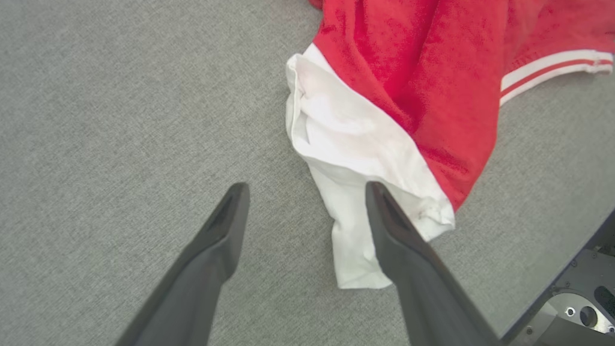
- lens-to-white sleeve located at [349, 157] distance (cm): 16.4
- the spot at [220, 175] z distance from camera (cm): 17.8
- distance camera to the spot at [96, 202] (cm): 17.3
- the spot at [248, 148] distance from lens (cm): 18.1
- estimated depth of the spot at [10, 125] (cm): 17.9
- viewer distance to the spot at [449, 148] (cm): 14.7
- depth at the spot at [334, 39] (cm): 17.2
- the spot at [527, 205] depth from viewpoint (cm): 19.6
